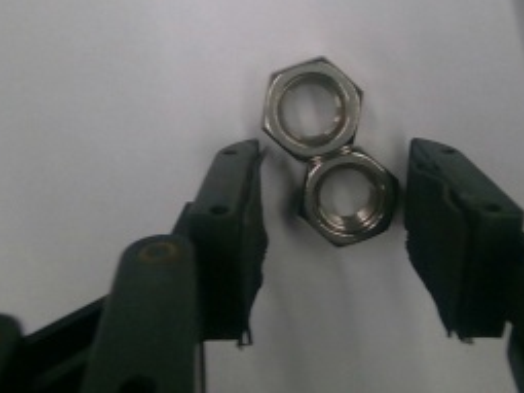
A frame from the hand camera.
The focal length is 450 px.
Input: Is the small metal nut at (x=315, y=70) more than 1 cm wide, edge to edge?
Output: Yes
